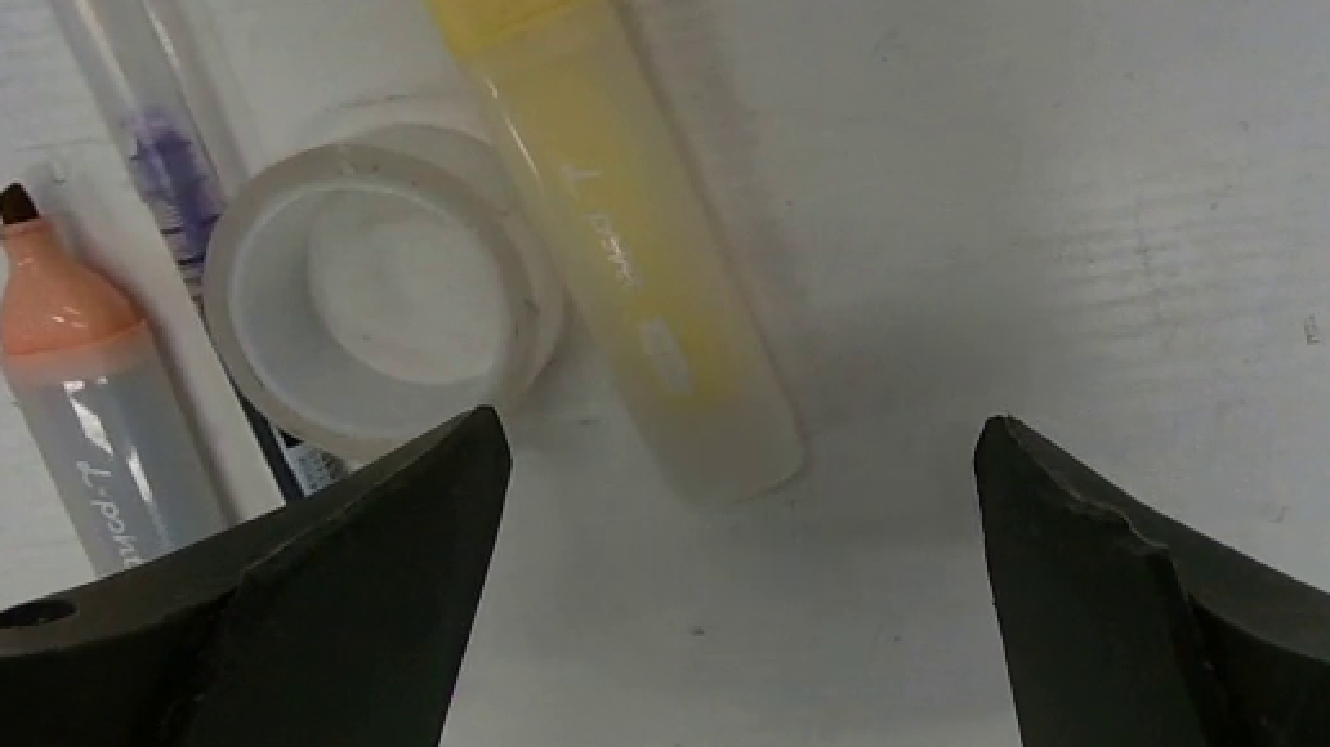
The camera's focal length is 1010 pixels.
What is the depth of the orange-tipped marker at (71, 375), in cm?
16.6
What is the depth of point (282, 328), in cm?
15.9
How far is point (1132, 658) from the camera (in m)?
0.09
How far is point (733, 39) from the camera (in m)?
0.15
